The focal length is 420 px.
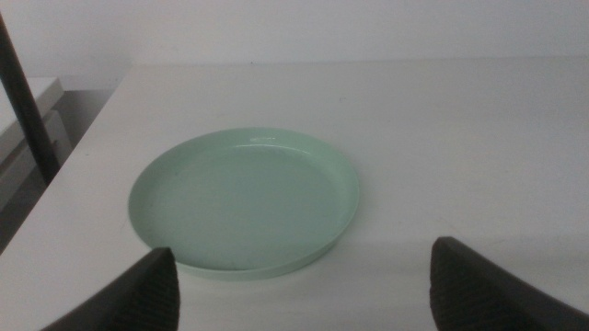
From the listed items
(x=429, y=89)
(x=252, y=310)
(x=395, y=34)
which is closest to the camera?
(x=252, y=310)

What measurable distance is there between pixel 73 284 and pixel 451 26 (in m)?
0.538

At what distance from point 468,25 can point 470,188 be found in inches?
12.49

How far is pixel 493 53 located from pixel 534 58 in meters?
0.062

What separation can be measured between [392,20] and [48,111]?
1.566 feet

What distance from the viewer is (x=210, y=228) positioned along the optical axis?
0.317m

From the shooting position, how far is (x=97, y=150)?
42.0cm

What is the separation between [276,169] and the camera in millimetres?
380

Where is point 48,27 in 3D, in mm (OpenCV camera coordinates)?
(-336, -189, 560)

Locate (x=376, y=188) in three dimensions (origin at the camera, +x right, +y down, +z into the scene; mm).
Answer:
(67, 18, 356)

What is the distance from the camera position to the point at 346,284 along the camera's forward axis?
272 mm

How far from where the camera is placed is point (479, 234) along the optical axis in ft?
1.004

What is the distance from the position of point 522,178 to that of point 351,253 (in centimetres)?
17.8

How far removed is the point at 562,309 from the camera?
0.077 metres

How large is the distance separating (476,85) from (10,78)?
499 mm

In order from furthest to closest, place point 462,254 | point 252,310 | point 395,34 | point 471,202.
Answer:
point 395,34 → point 471,202 → point 252,310 → point 462,254

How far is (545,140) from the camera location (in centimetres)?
41.6

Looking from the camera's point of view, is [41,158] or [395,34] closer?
[41,158]

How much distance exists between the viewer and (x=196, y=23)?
56.2cm

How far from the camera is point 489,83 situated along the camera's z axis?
1.761ft

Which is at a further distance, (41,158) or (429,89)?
(429,89)

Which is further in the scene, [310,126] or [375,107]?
[375,107]

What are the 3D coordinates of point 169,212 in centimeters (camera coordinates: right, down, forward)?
(-10.3, 3.6, 33.4)
